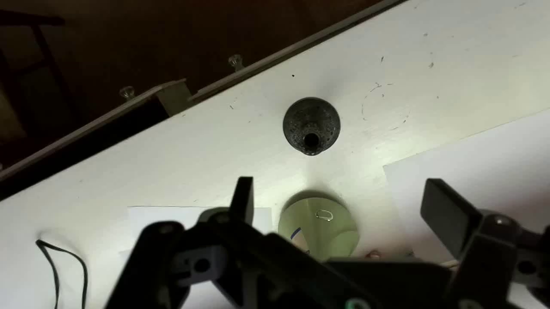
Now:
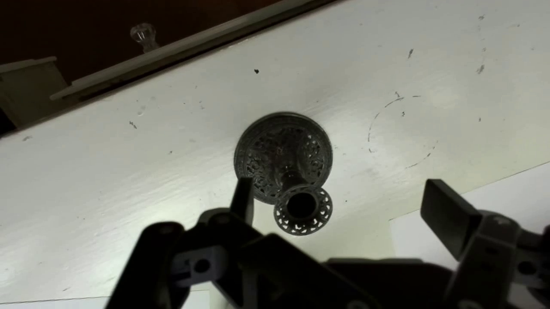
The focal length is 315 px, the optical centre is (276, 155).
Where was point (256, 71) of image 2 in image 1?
[293, 75]
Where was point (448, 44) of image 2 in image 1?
[406, 52]
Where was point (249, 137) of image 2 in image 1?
[290, 112]
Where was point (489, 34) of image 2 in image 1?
[433, 43]
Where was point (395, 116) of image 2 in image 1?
[378, 97]
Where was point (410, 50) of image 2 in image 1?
[382, 57]
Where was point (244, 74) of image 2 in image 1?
[287, 77]
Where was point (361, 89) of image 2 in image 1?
[354, 82]
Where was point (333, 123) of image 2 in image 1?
[339, 102]
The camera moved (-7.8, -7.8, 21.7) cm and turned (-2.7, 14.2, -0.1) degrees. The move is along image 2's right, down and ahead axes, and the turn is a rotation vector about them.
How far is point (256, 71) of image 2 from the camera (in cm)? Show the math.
In image 1: (293, 75)
Lens distortion: small
Corrected for the turn = (293, 75) rotated by (2.7, -14.2, 0.1) degrees = (214, 57)
Shift in x = 214 - 256 = -42 px
Pixels from centre = 214 - 276 = -62 px
Depth = (focal length * move right - pixels from centre * move ahead) / shift = (315 * (-7.8) - (-62) * 21.7) / (-42) = (-2457 - (-1345.4)) / (-42) = -1111.6 / (-42) = 26.5 cm
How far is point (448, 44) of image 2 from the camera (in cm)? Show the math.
In image 1: (406, 52)
Lens distortion: small
Corrected for the turn = (406, 52) rotated by (2.7, -14.2, 0.1) degrees = (323, 43)
Shift in x = 323 - 448 = -125 px
Pixels from centre = 323 - 276 = 47 px
Depth = (focal length * move right - pixels from centre * move ahead) / shift = (315 * (-7.8) - 47 * 21.7) / (-125) = (-2457 - 1019.9) / (-125) = -3476.9 / (-125) = 27.8 cm
